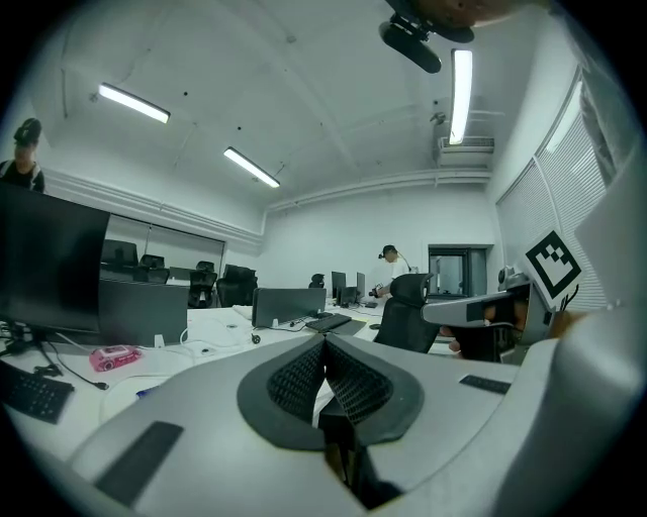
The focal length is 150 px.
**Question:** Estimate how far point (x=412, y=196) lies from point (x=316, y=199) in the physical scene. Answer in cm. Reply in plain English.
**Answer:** Point (x=412, y=196) lies at a distance from point (x=316, y=199) of about 195 centimetres.

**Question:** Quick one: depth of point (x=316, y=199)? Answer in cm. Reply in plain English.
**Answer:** Point (x=316, y=199) lies at roughly 321 centimetres from the camera.

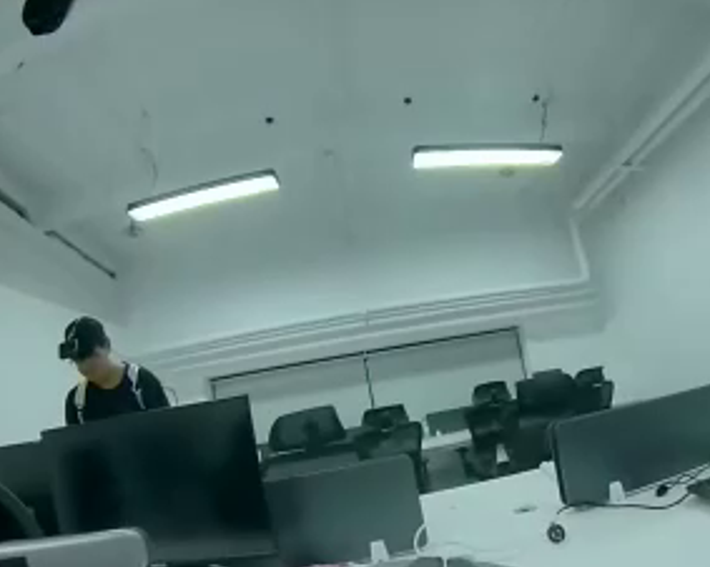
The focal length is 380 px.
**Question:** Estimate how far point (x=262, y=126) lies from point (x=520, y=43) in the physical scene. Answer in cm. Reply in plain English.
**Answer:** Point (x=262, y=126) lies at a distance from point (x=520, y=43) of about 202 centimetres.

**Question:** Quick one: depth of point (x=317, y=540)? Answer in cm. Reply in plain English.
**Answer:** Point (x=317, y=540) lies at roughly 80 centimetres from the camera.

